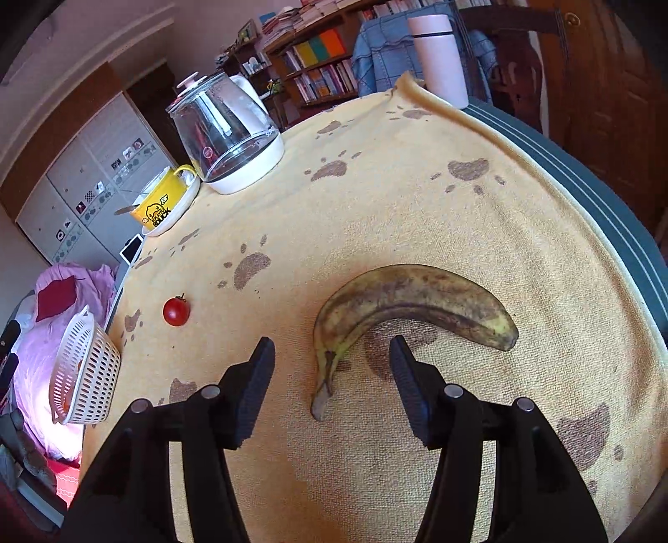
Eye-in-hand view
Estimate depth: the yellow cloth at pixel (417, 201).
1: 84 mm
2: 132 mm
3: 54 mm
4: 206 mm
4: 206 mm
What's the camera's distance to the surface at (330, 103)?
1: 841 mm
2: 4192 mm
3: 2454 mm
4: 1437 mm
4: 1437 mm
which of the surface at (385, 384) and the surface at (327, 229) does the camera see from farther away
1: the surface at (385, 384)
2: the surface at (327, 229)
2: the surface at (327, 229)
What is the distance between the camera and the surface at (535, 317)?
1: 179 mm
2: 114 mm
2: 114 mm
